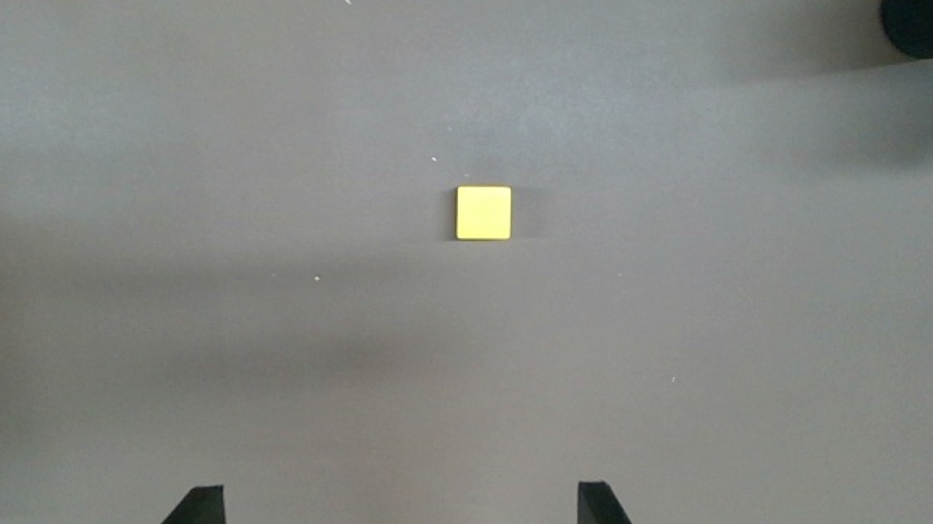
**Question:** My fingers need to get to the small bright yellow cube at (485, 204). Left or right, up or down, forward or back, by how much each?
Options: 2 in right, then 3 in up, then 16 in forward | 2 in left, then 3 in down, then 16 in forward | 2 in left, then 3 in up, then 16 in forward | 2 in right, then 3 in down, then 16 in forward
**Answer:** 2 in right, then 3 in up, then 16 in forward

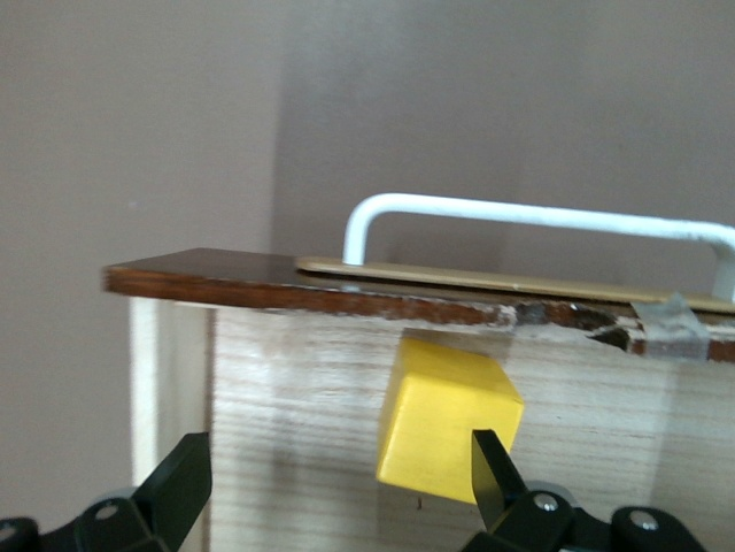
**Question:** My fingers need to get to the handle at (632, 224). Left or right, up or down, forward or back, by how much each?
Options: 5 in left, then 3 in down, then 1 in forward | 5 in right, then 3 in up, then 1 in forward | 5 in left, then 3 in up, then 1 in forward | 5 in right, then 3 in down, then 1 in forward
**Answer:** 5 in right, then 3 in up, then 1 in forward

